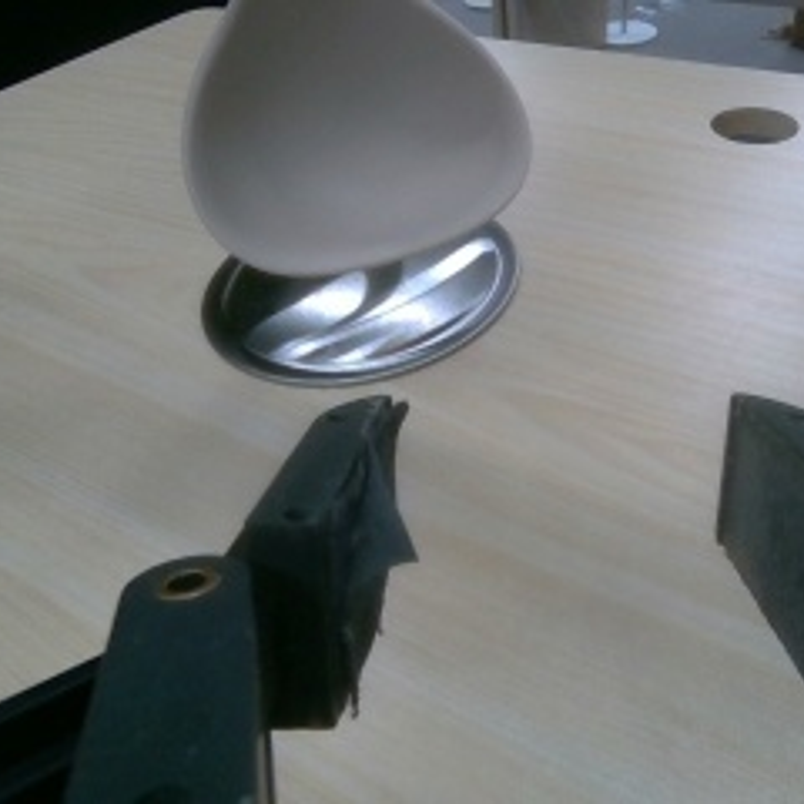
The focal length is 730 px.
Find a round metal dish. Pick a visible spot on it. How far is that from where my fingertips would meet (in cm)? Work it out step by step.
Where the fingertips would meet: at (552, 444), depth: about 11.2 cm
Round metal dish: at (363, 303), depth: about 32.5 cm
Forward = object depth - fingertip depth = 32.5 - 11.2 = 21.3 cm
Right of the fingertips: about -6.7 cm
Down from the fingertips: about -5.0 cm
Distance = sqrt(forward^2 + right^2 + down^2) = sqrt(21.3^2 + (-6.7)^2 + (-5.0)^2) = 22.9 cm
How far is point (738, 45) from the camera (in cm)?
217.4
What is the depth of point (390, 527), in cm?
9.2
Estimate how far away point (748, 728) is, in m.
0.190
